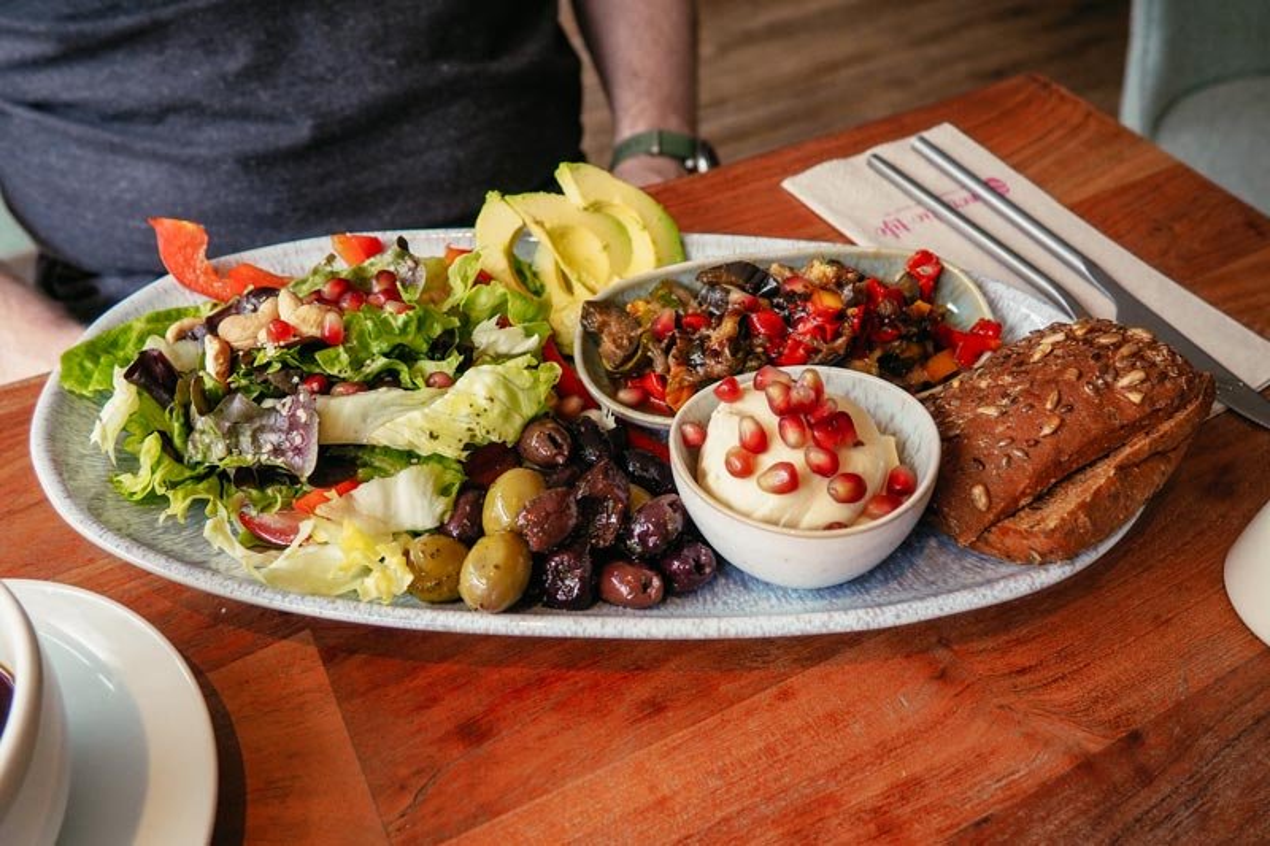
<question>Guess how far the avocado slice at (623,197) is from the lens. I need it in inches. Leave out the unit.</question>
<answer>25.1</answer>
<question>Guess how far the seeded bread slice at (1048,415) is from the lens. I need it in inches. Leave out the unit.</question>
<answer>20.2</answer>
<question>Guess how far the oval serving platter at (673,619) is from the lens. I need it in inches. Leave out the unit.</question>
<answer>19.4</answer>
<question>Guess how far the pile of olives is from the lens. I need it in inches. Leave out the unit.</question>
<answer>20.0</answer>
<question>Guess how far the mixed leafy greens is from the lens. I need it in inches. Leave out the unit.</question>
<answer>21.6</answer>
<question>Guess how far the wristwatch is from the lens. I need it in inches. Leave out the unit.</question>
<answer>31.0</answer>
